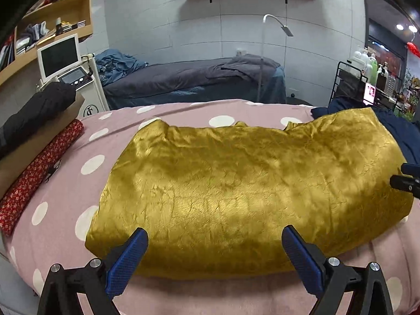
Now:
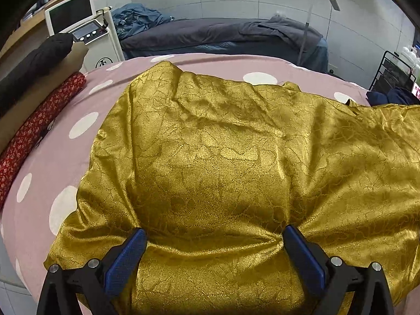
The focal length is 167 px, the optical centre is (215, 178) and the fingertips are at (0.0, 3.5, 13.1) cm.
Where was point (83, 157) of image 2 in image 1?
[99, 188]
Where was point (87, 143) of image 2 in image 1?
[101, 177]
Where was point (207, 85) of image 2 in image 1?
[185, 134]
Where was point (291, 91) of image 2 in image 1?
[240, 127]
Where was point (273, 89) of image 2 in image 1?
[227, 129]
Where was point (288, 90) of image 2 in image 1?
[238, 127]
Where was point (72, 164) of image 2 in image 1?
[90, 194]
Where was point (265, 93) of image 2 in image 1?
[222, 133]
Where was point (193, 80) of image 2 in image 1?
[176, 132]
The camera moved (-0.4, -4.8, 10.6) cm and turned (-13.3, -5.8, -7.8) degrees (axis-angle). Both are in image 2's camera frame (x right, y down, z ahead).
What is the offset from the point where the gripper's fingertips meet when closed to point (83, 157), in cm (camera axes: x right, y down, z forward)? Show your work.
Match in image 1: (99, 188)
Lens distortion: too large to triangulate
Depth ≈ 19.2 cm
Right of the camera ≈ -20.0 cm
Down from the camera ≈ -3.1 cm
Offset = (right, down, depth) - fingertips = (-20.0, -3.1, 19.2) - (0.0, 3.5, 13.1) = (-20.0, -6.6, 6.1) cm
If I closed now, would that point be between the fingertips? no
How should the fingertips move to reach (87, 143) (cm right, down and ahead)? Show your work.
Match in image 1: (101, 177)
Lens distortion: too large to triangulate
Depth ≈ 20.7 cm
Right of the camera ≈ -20.5 cm
Down from the camera ≈ -5.6 cm
Offset = (right, down, depth) - fingertips = (-20.5, -5.6, 20.7) - (0.0, 3.5, 13.1) = (-20.5, -9.1, 7.6) cm
If I closed now, would that point be between the fingertips? no
